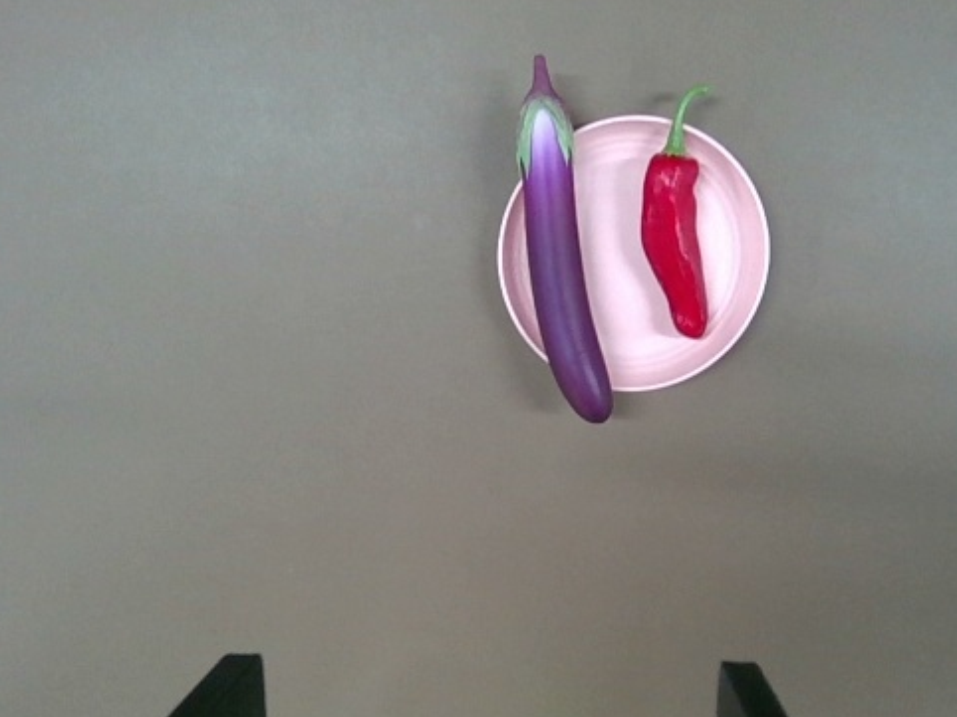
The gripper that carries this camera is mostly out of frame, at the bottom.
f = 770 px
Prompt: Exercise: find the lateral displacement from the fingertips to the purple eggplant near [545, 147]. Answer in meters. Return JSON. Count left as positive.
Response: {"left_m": -0.013}

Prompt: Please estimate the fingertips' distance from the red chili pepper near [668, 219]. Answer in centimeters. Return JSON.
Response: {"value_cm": 44.4}

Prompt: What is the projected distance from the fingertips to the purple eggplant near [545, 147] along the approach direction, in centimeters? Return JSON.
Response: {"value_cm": 36.1}

